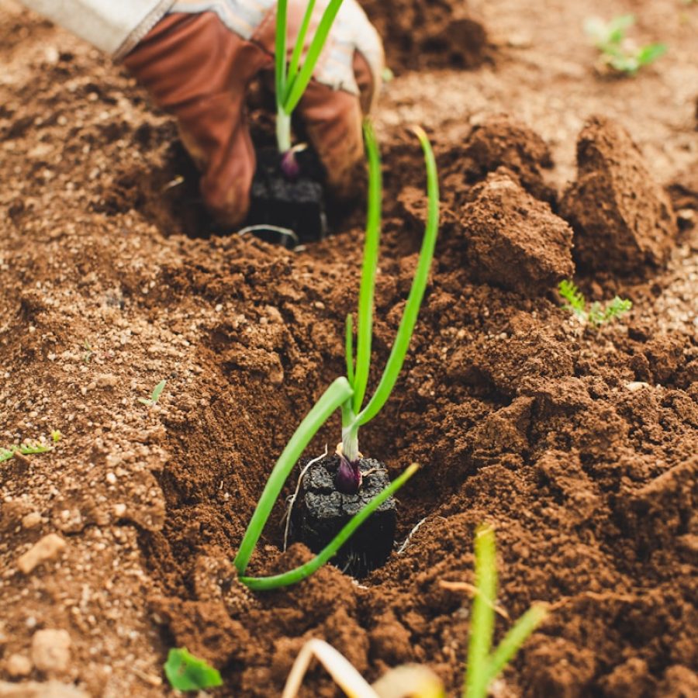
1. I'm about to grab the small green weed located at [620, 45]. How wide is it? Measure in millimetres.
49 millimetres.
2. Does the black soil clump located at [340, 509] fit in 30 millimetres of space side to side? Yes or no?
No.
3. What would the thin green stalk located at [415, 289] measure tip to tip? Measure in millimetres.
105 millimetres.
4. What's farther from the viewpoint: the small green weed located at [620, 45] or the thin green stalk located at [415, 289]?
The small green weed.
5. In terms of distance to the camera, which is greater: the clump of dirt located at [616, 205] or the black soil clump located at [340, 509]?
The clump of dirt.
